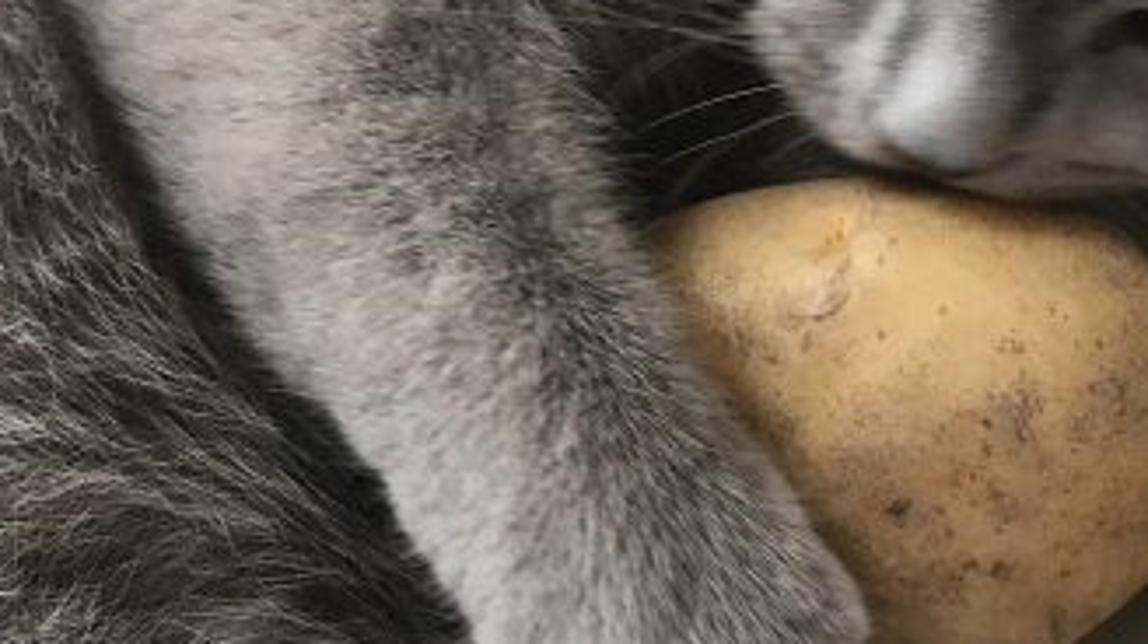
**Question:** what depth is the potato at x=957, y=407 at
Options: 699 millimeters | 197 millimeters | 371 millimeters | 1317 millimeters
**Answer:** 371 millimeters

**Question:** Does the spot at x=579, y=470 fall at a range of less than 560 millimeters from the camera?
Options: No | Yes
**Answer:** Yes

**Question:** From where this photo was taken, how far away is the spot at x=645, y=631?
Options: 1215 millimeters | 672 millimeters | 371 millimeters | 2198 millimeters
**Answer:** 371 millimeters

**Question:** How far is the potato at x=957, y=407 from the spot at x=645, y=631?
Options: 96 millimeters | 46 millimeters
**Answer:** 46 millimeters

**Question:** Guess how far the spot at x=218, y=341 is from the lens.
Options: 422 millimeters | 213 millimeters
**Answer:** 422 millimeters

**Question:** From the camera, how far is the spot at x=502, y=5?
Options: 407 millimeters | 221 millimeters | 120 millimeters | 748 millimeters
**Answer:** 407 millimeters

